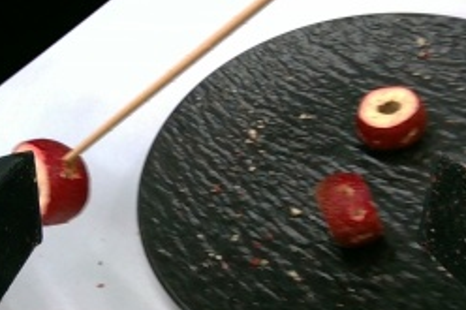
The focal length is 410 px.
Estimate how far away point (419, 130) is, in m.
0.187
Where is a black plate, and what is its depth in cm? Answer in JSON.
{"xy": [297, 299], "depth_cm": 16.1}
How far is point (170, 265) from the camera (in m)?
0.190
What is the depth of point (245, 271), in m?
0.180
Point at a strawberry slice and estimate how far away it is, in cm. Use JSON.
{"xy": [344, 201], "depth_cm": 15.7}
